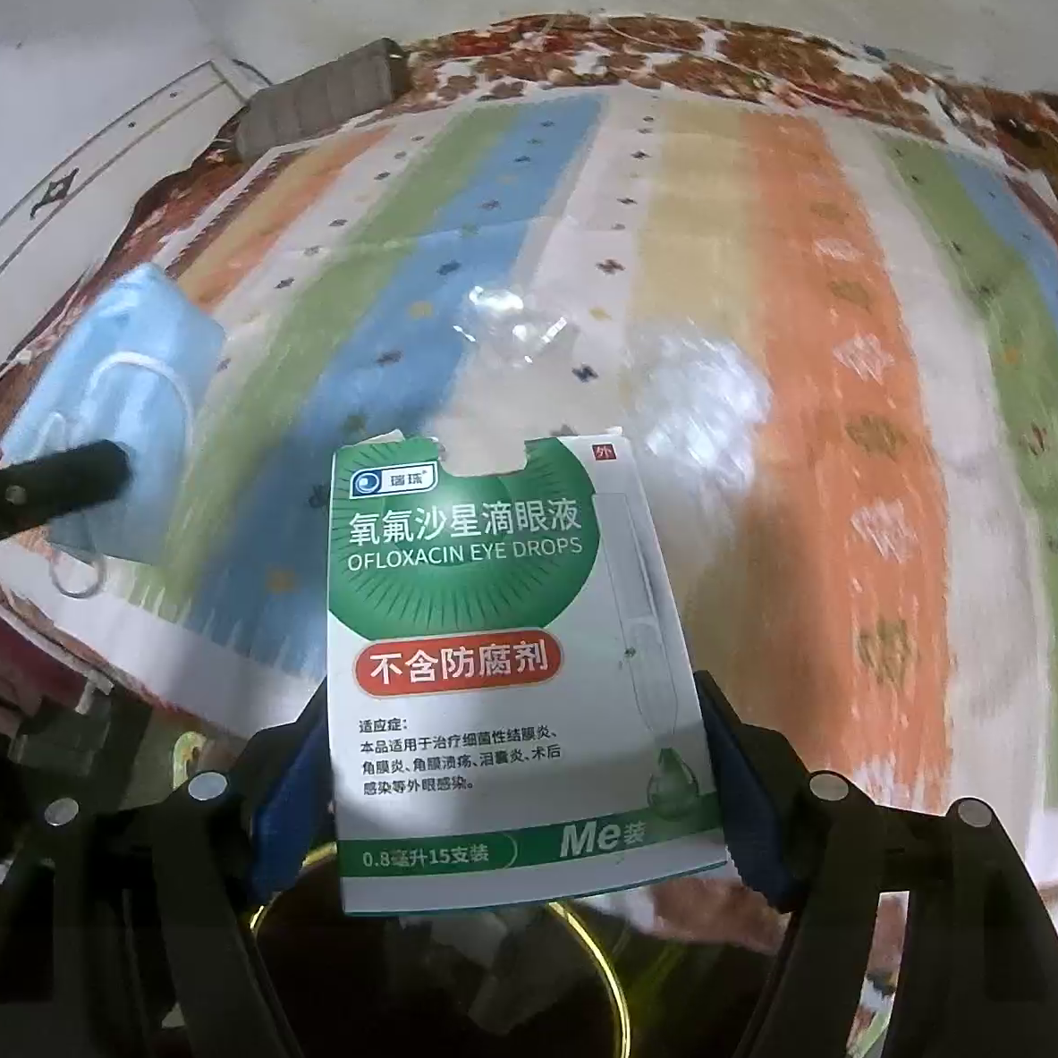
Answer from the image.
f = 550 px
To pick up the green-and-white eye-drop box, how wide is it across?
Maybe 0.067 m.
